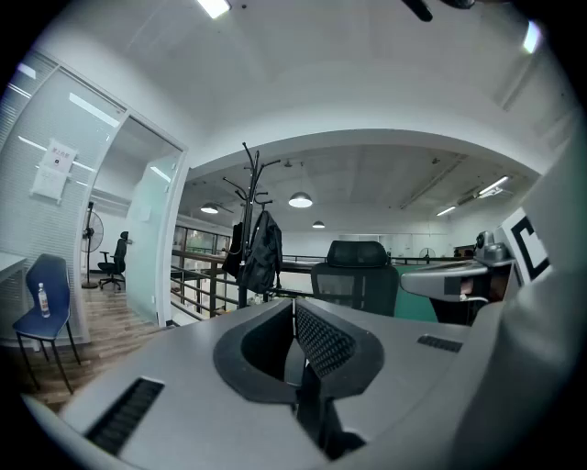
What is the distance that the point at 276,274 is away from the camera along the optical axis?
2.279 feet

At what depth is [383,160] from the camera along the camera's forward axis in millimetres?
2886

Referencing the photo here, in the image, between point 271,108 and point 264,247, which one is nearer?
point 264,247

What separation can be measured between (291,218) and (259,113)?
446.5 centimetres

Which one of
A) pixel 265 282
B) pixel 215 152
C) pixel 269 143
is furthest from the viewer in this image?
pixel 215 152

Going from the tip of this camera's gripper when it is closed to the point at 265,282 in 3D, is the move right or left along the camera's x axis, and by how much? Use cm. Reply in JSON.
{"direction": "left", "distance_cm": 13.5}

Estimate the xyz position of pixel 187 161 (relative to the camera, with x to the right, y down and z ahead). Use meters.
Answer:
(-1.433, -0.977, 1.498)

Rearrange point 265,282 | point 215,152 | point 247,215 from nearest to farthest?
point 265,282 → point 247,215 → point 215,152

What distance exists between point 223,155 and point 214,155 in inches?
7.80

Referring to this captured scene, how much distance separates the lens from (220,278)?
1.247m

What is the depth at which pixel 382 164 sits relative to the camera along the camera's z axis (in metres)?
3.040

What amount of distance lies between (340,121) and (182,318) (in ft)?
9.185

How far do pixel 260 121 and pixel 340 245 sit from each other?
1.667m

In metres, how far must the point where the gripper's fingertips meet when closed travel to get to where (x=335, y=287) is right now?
0.702

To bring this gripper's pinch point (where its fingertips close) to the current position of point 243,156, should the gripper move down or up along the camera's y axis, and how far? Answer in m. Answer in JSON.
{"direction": "up", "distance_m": 0.925}

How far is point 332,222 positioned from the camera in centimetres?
550.2

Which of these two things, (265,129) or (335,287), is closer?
(335,287)

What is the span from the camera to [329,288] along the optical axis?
723 millimetres

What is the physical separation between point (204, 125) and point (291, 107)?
140.6 centimetres

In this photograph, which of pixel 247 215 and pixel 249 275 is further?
pixel 247 215

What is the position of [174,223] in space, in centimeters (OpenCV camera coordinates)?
(-145.6, -11.1, 140.6)

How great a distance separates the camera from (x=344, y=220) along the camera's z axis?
5.417 metres

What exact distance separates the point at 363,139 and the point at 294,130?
0.667 meters

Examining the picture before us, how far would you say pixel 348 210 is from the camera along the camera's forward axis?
535.7 cm

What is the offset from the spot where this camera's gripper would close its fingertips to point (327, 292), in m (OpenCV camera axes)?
(0.187, 0.278, 0.607)

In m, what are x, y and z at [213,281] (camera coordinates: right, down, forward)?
(-0.799, 0.493, 1.242)

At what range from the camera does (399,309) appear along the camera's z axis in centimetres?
66.0
